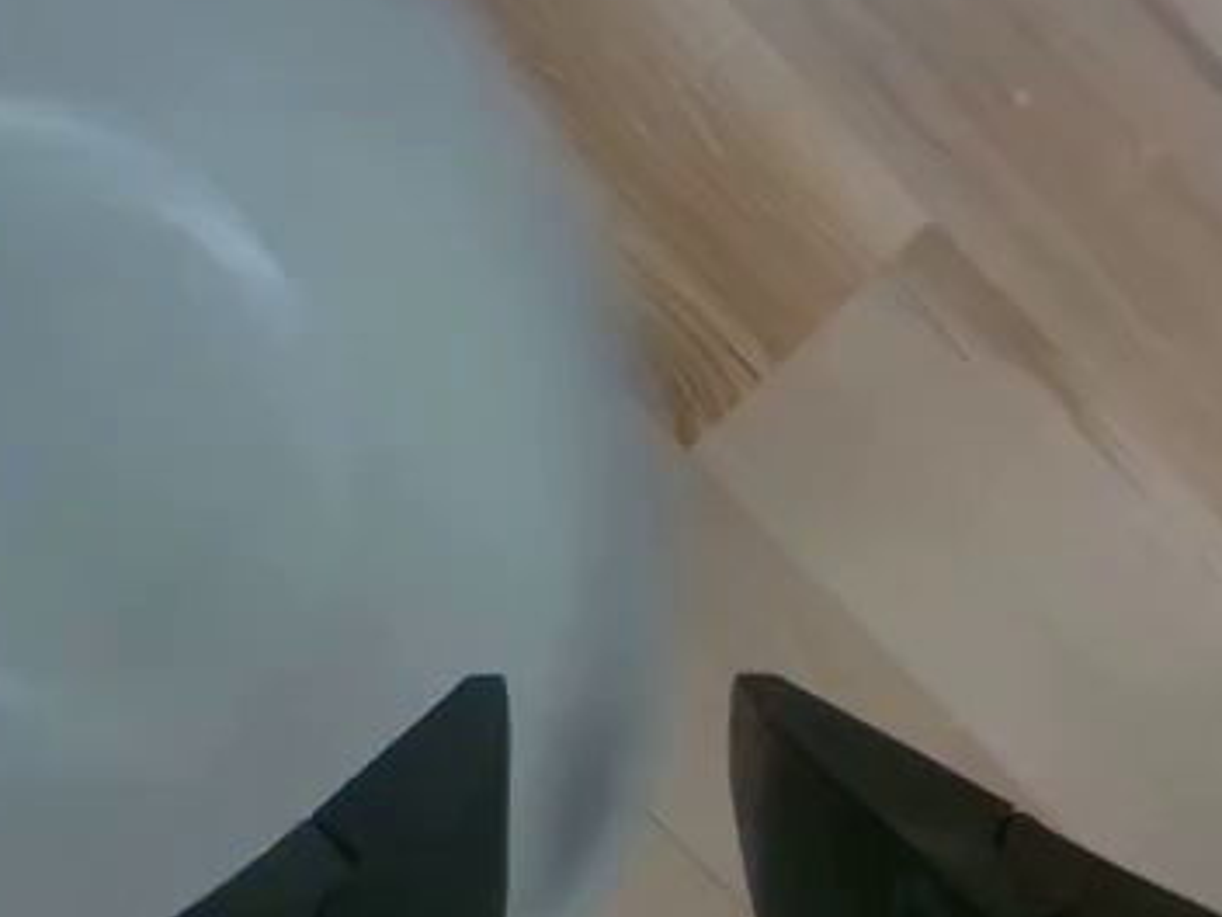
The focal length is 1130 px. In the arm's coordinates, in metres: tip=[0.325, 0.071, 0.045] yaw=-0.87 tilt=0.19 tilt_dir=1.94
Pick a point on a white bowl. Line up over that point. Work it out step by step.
White bowl: pixel (8, 373)
Going straight down, the gripper lands at: (656, 545)
Gap right in the picture ≈ -0.087 m
Gap up in the picture ≈ 0.025 m
Picture right, in the arm's axes = (cos(yaw), sin(yaw)) = (cos(-0.87), sin(-0.87)) = (0.645, -0.764)
Picture up, in the arm's axes = (-sin(yaw), cos(yaw)) = (0.764, 0.645)
Move = gap right × picture right + gap up × picture up = -0.087 × (0.645, -0.764) + 0.025 × (0.764, 0.645) = (-0.037, 0.083) m
Goal = tip + move = (0.325, 0.071) + (-0.037, 0.083) = (0.288, 0.154) m
Distance to move = √((-0.037)² + 0.083²) = 0.091 m
Already lined up (within 0.02 m)? 0.091 ≥ 0.02, so no
